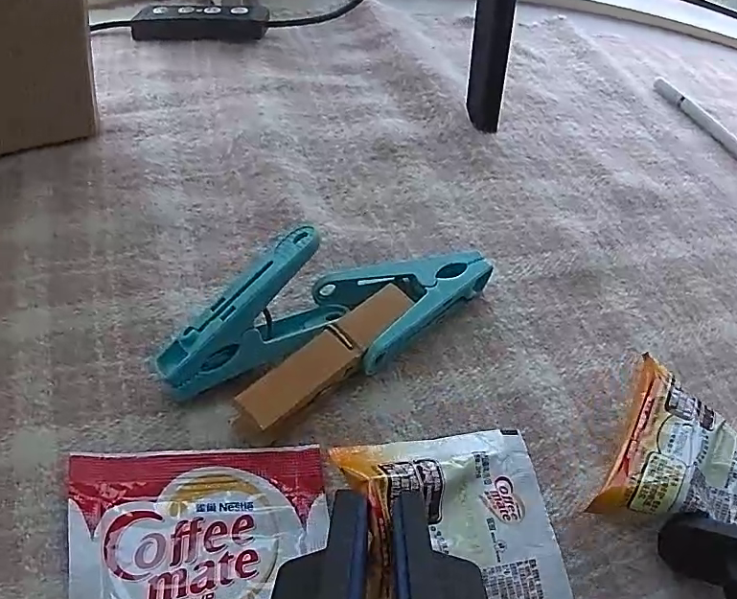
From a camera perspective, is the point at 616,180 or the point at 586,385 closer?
the point at 586,385

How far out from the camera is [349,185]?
211mm

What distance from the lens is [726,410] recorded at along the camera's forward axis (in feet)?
0.576

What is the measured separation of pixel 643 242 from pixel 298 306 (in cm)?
14.4

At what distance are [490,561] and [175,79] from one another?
228mm

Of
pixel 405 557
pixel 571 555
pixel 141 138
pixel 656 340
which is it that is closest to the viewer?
pixel 405 557

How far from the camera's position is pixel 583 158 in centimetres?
25.3

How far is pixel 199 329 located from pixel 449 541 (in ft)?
0.266

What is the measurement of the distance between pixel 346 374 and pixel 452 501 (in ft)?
0.141

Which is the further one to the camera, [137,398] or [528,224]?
[528,224]

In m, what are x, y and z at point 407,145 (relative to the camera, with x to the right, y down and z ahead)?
(0.015, -0.062, 0.231)

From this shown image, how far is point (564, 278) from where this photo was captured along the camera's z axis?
0.199 meters

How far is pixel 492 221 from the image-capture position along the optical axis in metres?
0.211

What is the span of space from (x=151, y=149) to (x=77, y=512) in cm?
13.9

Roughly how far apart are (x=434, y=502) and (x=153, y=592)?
0.227ft

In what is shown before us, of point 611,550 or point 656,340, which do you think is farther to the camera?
point 656,340

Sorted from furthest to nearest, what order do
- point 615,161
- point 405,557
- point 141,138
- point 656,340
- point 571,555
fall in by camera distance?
point 615,161 > point 141,138 > point 656,340 > point 571,555 > point 405,557

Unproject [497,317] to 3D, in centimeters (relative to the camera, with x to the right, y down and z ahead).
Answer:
(4.1, 0.5, 18.3)

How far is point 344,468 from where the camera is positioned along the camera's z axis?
0.127m

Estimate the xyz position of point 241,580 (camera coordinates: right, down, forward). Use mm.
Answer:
(-28, 61, 117)

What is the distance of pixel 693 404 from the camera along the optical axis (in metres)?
0.142

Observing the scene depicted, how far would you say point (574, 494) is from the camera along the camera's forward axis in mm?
148

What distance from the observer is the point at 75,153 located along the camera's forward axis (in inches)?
7.96
